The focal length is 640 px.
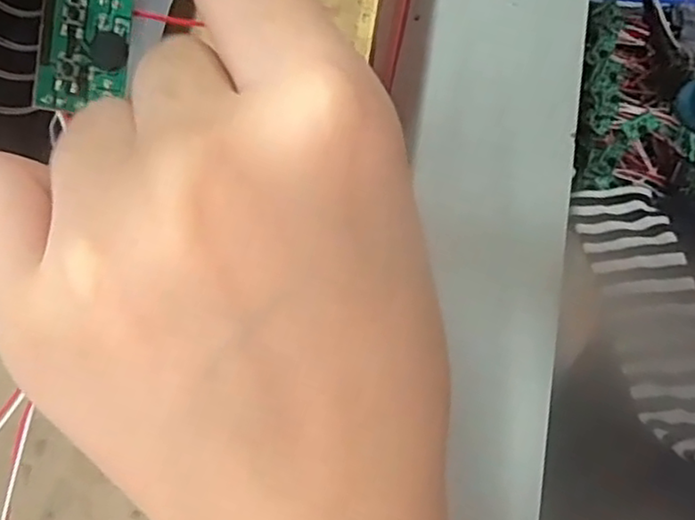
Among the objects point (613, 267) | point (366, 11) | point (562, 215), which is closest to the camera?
point (366, 11)

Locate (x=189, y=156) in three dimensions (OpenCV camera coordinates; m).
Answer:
(-0.021, -0.014, 0.083)

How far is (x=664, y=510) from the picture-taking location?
390 mm

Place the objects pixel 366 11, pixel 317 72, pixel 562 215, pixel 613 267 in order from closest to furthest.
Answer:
pixel 317 72
pixel 366 11
pixel 562 215
pixel 613 267

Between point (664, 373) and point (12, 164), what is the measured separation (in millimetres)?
336

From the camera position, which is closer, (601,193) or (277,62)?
(277,62)

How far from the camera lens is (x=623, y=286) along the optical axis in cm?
36.9

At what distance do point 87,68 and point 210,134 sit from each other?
0.228ft

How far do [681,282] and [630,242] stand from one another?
3.3 cm

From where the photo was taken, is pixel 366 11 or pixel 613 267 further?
pixel 613 267

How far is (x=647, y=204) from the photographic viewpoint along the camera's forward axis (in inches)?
14.93

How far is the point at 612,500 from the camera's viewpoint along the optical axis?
1.315ft

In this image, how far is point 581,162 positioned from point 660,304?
0.09 meters

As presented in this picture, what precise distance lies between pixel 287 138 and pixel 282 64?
1.4cm

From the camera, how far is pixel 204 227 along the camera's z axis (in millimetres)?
84

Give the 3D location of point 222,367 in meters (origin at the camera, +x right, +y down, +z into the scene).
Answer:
(-0.018, 0.015, 0.091)

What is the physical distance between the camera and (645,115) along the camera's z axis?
1.234 ft

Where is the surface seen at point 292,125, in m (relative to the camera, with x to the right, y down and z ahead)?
(-0.008, -0.018, 0.086)

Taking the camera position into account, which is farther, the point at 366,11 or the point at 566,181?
the point at 566,181

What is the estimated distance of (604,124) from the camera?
1.253ft

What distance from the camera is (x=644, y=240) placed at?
1.235ft

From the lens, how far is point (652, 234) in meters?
0.38

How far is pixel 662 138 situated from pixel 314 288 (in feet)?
1.13
